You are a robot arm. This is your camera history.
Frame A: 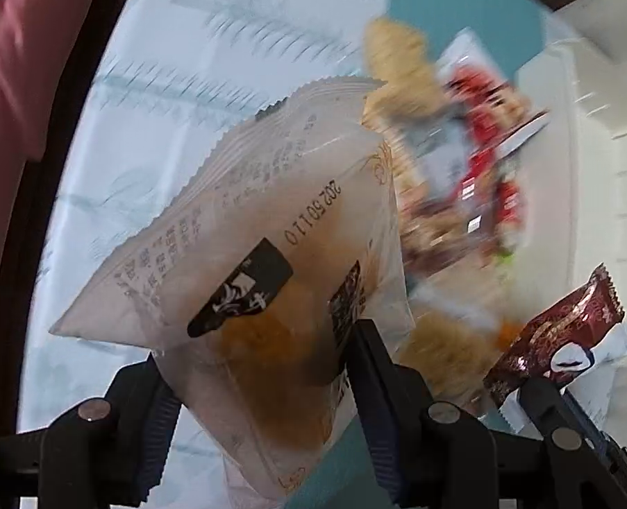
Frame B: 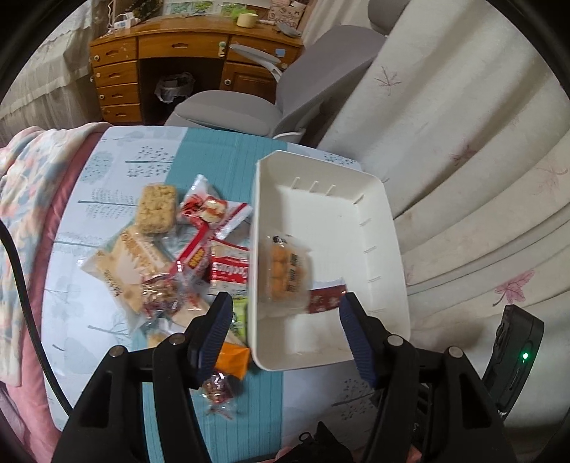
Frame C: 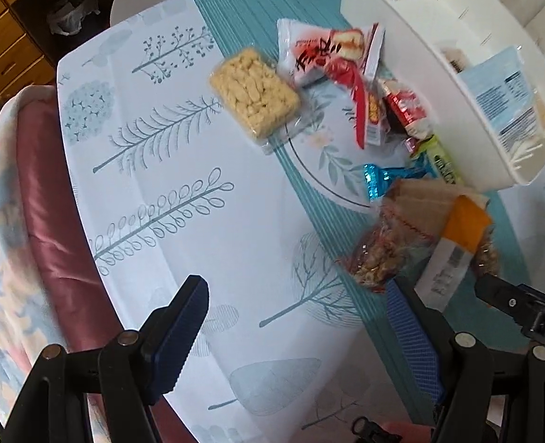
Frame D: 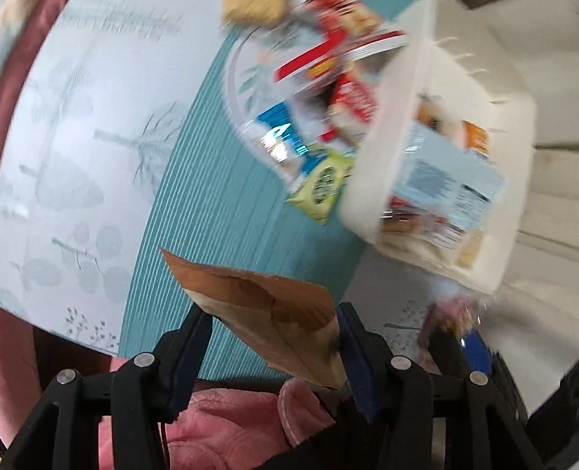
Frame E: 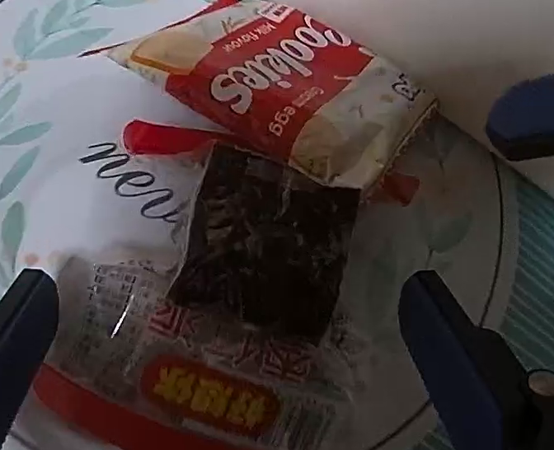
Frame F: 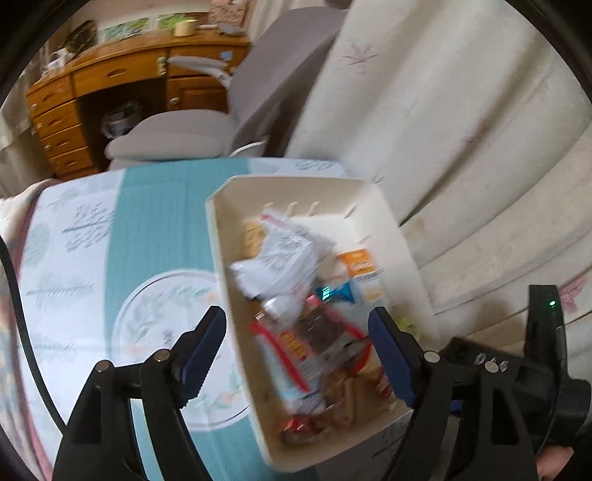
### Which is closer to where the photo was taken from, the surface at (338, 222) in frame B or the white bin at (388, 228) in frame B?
That would be the white bin at (388, 228) in frame B.

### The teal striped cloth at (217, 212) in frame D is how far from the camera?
Around 252 mm.

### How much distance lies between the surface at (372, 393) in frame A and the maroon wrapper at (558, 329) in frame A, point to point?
roughly 138 mm

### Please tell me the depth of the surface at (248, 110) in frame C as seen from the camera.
Maybe 258 mm.

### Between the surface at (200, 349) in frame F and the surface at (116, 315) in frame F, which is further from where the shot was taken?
The surface at (116, 315) in frame F sits farther back.

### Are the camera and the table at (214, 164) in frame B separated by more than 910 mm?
No.

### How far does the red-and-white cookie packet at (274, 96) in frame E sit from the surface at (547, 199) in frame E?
Straight line: 112 mm.

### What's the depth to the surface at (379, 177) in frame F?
378 mm or so.

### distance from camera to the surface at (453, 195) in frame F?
It's about 232 mm away.

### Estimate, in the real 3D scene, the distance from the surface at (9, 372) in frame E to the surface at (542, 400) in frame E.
Roughly 96 mm in a straight line.

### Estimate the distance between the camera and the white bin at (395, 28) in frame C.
239 mm.

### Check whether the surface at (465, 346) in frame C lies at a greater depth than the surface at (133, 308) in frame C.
No.

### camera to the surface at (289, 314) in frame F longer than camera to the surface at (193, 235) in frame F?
No.

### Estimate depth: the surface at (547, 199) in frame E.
168 mm, roughly.

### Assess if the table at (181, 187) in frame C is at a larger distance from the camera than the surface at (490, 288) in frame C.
Yes.

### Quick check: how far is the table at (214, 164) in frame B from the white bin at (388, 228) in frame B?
The distance is about 358 mm.

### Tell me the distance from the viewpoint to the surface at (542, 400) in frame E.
That's 75 mm.

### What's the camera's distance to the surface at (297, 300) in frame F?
Roughly 224 mm from the viewpoint.

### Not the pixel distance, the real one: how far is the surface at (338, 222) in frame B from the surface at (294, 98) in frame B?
Looks like 413 mm.

